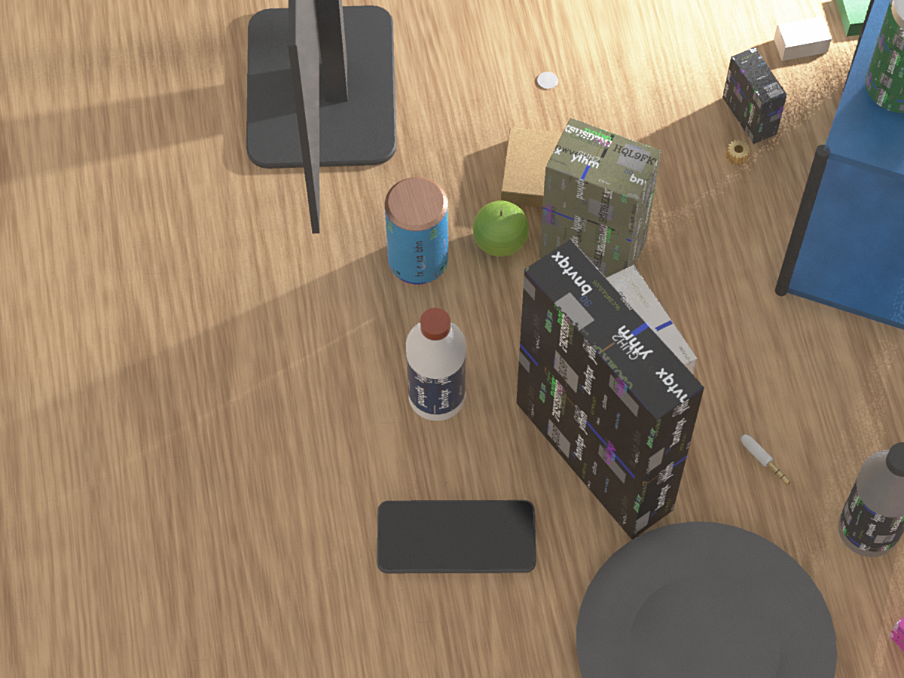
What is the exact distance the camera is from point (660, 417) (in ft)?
5.656

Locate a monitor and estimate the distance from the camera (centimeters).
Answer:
(343,89), 219.5 centimeters

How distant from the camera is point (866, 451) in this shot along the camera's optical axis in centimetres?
202.1

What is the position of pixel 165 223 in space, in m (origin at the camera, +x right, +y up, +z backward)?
(-0.318, 0.128, -2.153)

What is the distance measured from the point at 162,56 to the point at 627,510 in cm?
78.7

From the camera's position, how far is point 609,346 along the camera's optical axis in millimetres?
1757

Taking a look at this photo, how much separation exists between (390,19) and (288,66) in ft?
0.445

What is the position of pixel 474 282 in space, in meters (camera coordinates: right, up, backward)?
(0.025, 0.061, -2.116)

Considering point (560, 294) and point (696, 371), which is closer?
point (560, 294)

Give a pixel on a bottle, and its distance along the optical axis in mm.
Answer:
(436, 366), 1934 mm

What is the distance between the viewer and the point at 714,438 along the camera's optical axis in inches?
79.86

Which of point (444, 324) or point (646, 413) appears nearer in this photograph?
point (646, 413)

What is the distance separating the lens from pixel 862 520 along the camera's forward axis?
190.5cm

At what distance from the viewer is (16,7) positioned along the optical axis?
2.293 metres

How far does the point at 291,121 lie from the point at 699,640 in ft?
2.457

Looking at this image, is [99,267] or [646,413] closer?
[646,413]

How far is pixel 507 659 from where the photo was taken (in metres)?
1.917

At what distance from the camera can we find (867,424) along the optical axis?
2.035 metres

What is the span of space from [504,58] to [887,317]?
536 mm
